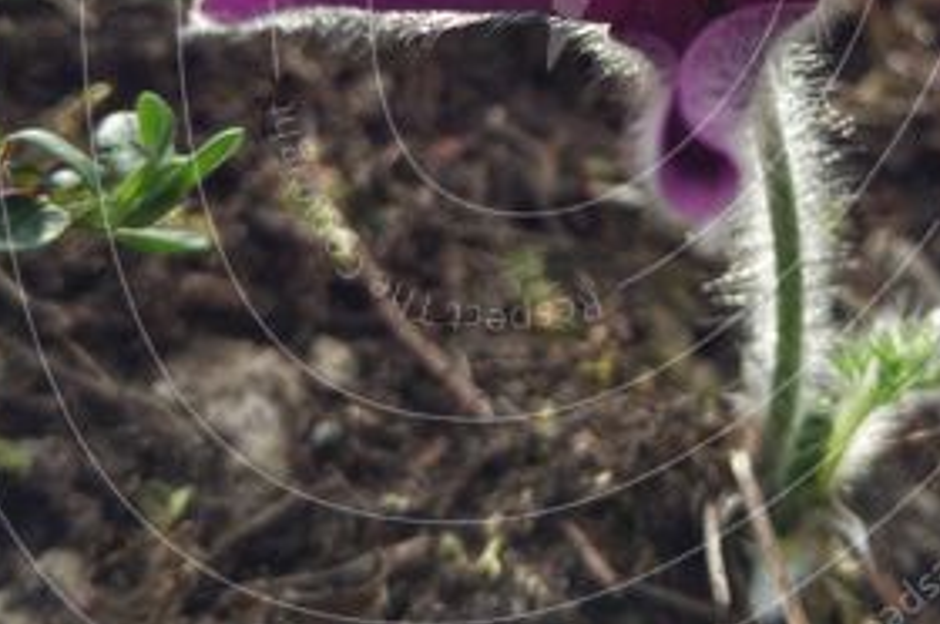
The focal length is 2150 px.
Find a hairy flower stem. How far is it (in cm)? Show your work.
Position in the image: (783, 306)
Endpoints: (773, 78), (783, 525)
Apparent size = sqrt((783 - 773)^2 + (525 - 78)^2) = 447 px
Actual size ≈ 3.3 cm
Distance = focal length * actual size / apparent size = 2150 * 3.3 / 447 = 15.9 cm
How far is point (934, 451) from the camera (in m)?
0.178
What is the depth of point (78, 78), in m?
0.189
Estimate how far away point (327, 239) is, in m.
0.180
